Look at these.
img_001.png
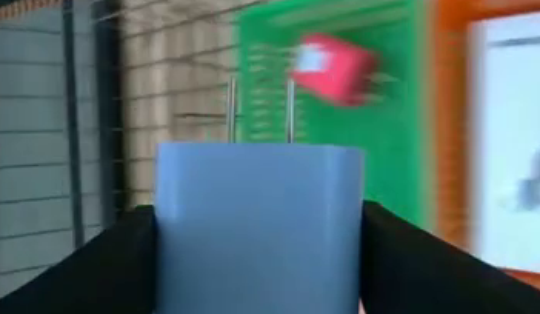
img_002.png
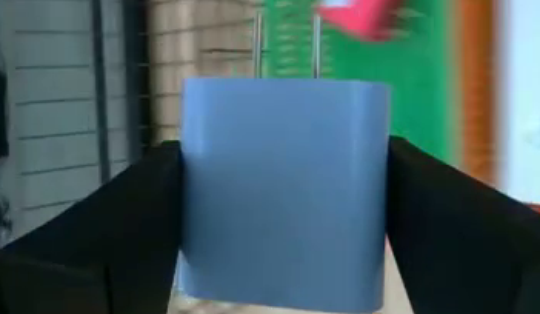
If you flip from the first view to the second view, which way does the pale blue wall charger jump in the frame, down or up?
up

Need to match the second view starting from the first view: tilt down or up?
down

